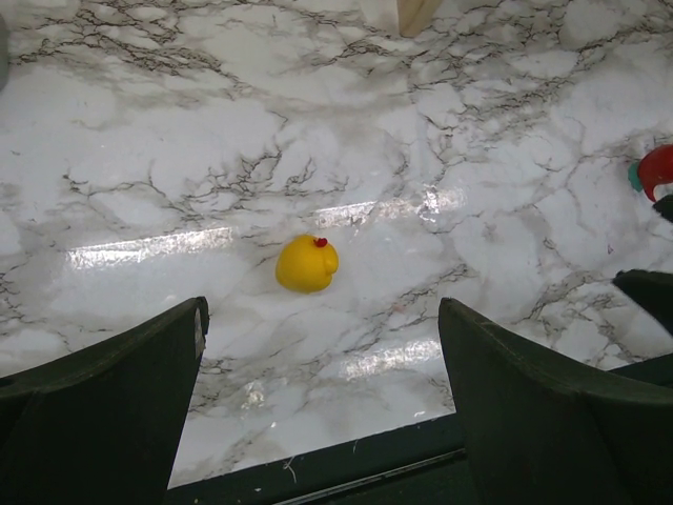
Q: How much jaw opening does the yellow toy near (307, 263) require? I need it in centimeters.
A: 4
Q: What's nearer the camera in this picture, the red toy near (653, 173) or the yellow toy near (307, 263)?
A: yellow toy
Q: Checking: how far is the yellow toy near (307, 263) from the red toy near (653, 173)? I need it in centimeters.
A: 34
